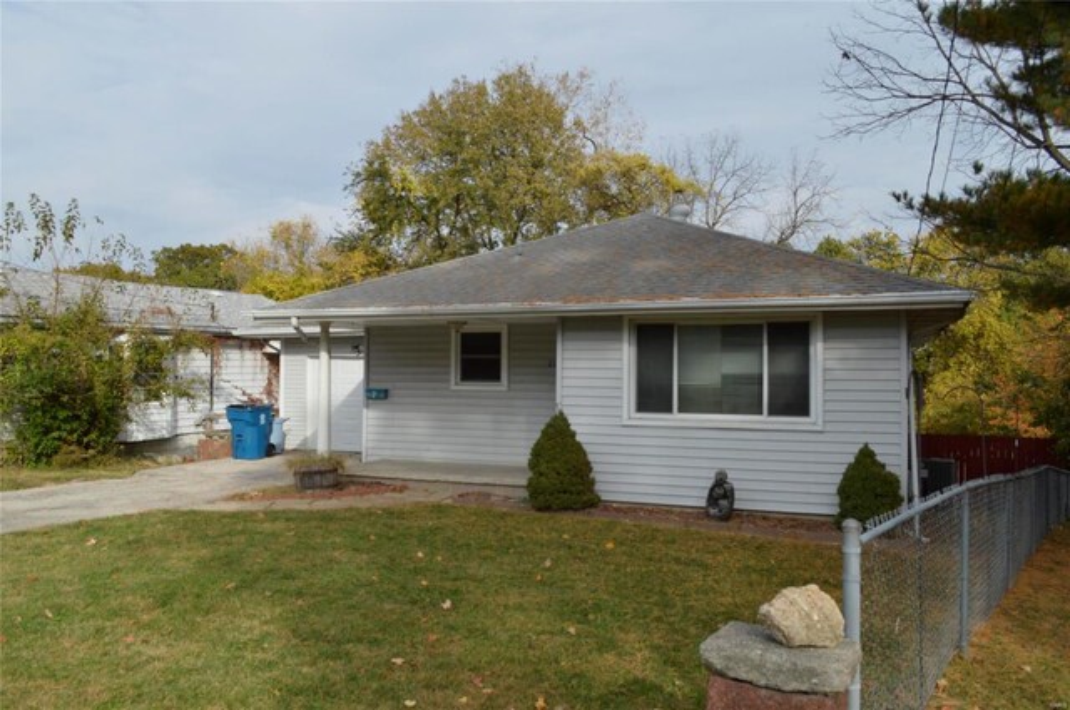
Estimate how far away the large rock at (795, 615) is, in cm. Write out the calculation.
Endpoints: (757, 615), (843, 615)
True size ≈ 30.3 cm
Size in pixels = 843 − 757 = 86 px
Focal length ≈ 730 px
Depth = focal length × true size / size in pixels = 730 × 30.3 / 86 = 257.2 cm
